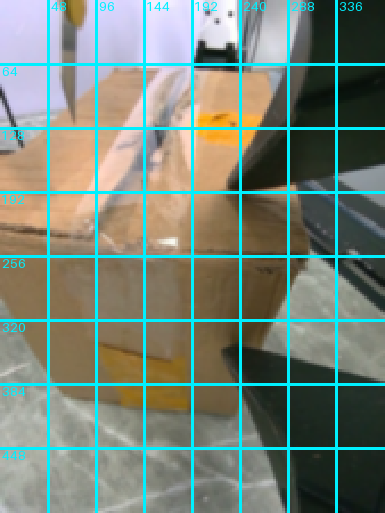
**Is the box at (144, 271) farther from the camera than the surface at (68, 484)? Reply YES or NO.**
NO

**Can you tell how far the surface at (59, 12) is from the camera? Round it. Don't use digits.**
twenty-five inches

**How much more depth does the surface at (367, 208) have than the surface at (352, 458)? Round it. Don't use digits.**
fifteen inches

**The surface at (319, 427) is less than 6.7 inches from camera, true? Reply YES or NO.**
YES

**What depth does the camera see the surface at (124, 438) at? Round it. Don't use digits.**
nine inches

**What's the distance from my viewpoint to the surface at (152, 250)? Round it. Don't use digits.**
five inches

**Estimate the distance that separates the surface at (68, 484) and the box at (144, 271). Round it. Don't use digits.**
seven inches

